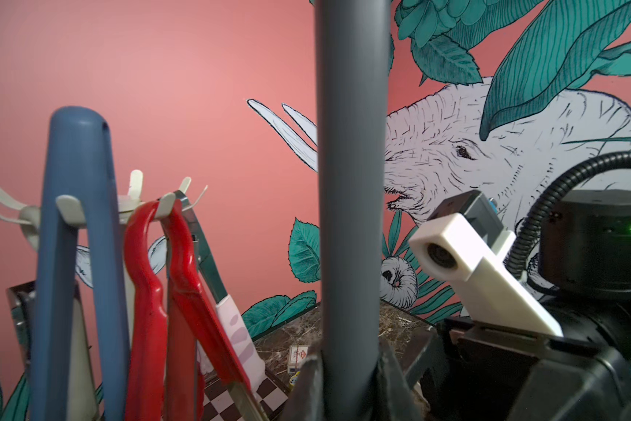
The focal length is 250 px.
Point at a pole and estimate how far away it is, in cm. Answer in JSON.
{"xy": [351, 22], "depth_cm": 5.5}
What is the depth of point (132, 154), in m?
0.430
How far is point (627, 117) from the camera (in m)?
0.475
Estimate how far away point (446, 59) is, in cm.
67.9
